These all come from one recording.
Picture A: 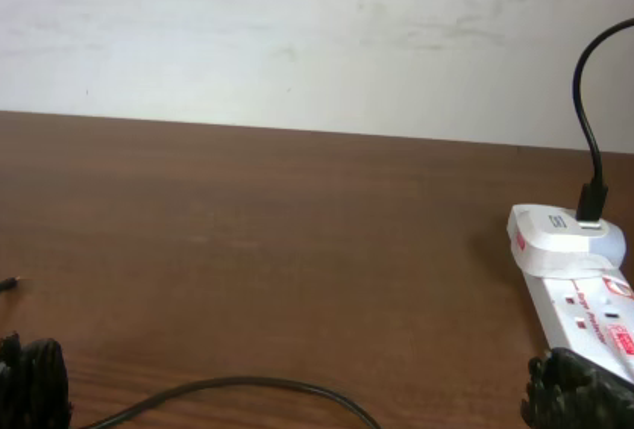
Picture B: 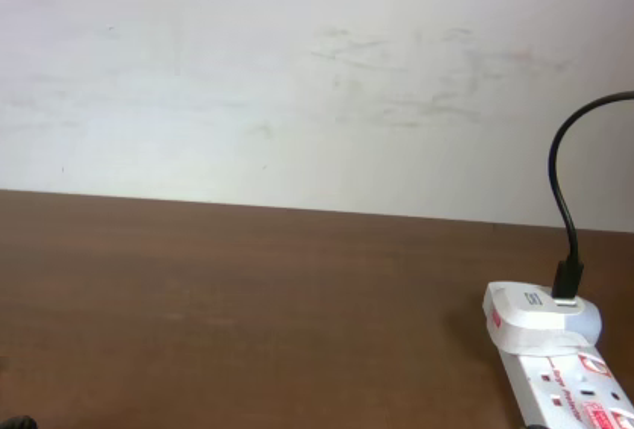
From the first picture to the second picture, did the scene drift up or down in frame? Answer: down
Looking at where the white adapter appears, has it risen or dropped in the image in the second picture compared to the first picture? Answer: dropped
